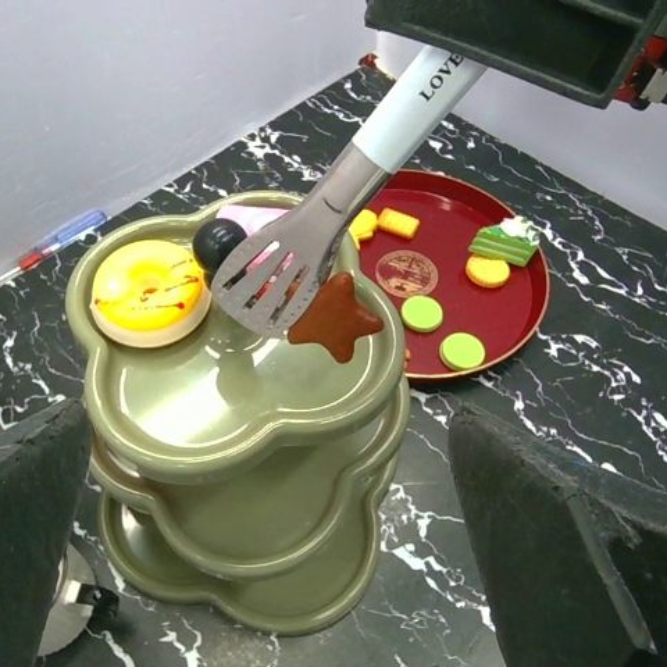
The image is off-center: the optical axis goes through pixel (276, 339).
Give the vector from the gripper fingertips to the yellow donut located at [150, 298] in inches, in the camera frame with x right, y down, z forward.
(-2.7, -1.6, 7.3)
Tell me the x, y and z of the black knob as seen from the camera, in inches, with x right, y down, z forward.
(-1.1, -2.0, 11.6)
